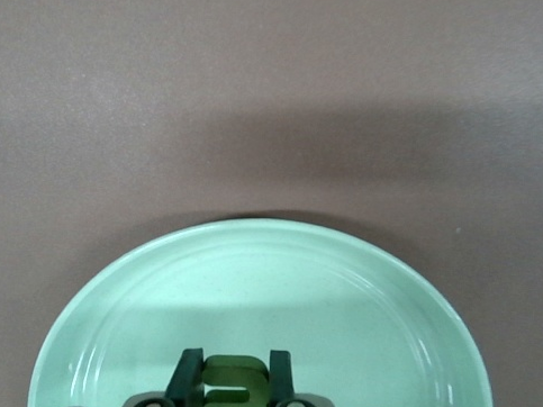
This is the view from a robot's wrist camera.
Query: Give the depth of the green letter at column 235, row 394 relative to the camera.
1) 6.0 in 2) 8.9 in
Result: 1
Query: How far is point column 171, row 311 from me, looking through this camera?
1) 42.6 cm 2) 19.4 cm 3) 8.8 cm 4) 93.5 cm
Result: 2
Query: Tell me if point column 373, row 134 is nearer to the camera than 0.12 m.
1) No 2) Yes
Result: 1
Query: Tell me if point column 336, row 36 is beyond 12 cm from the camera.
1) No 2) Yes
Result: 2
